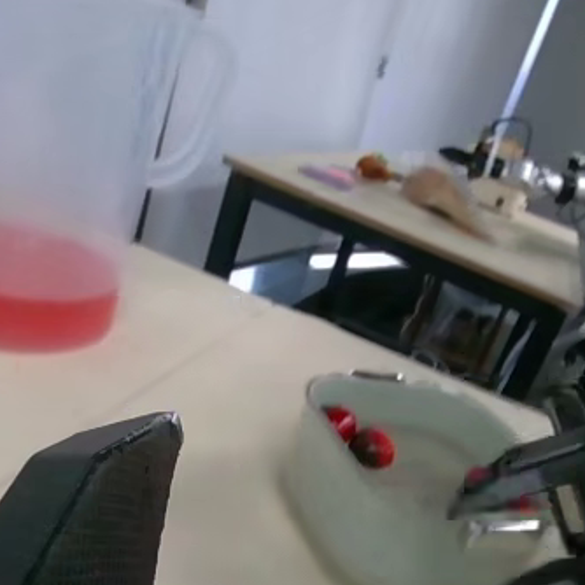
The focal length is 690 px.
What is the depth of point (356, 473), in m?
0.374
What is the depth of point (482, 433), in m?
0.502
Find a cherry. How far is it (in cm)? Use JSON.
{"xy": [373, 449], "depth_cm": 44.3}
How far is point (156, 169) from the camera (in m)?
0.564
